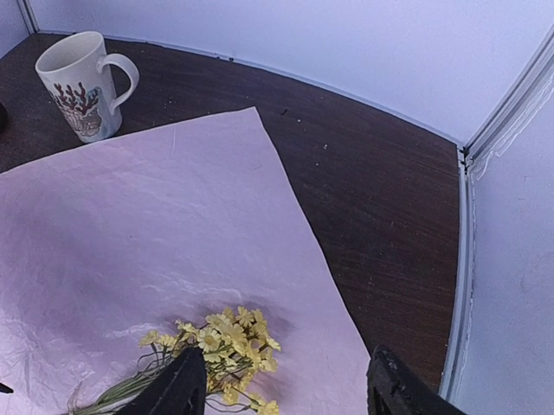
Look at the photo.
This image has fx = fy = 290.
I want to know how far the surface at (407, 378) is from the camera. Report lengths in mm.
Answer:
Estimated at 66 millimetres.
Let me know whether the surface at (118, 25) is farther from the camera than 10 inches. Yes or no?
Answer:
yes
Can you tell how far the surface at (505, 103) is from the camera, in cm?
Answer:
I'd say 36.6 centimetres.
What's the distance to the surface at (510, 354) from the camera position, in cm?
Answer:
Around 23.0 centimetres.
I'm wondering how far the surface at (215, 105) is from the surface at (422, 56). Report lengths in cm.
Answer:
Somewhere around 33.0 centimetres.
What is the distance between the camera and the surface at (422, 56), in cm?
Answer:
Roughly 38.1 centimetres.
